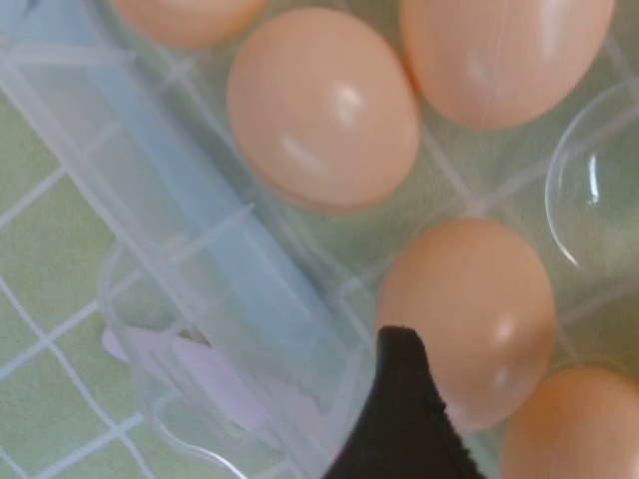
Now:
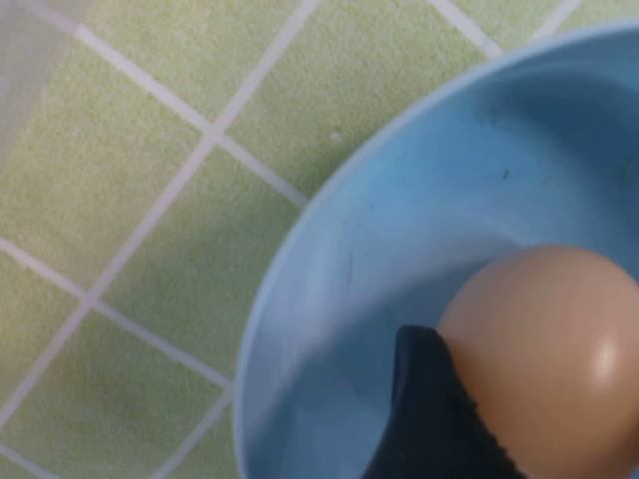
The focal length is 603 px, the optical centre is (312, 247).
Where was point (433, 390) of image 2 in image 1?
on the gripper
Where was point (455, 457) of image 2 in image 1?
on the gripper
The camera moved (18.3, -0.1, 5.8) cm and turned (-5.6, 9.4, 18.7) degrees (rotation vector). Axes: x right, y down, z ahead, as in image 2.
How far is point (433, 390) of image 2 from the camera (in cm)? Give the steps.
Same point in image 1: it moves with the camera, so can't triangulate
Depth by eye: about 8.7 cm
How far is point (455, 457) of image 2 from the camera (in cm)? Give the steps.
Same point in image 1: it moves with the camera, so can't triangulate
Depth by eye: about 6.9 cm
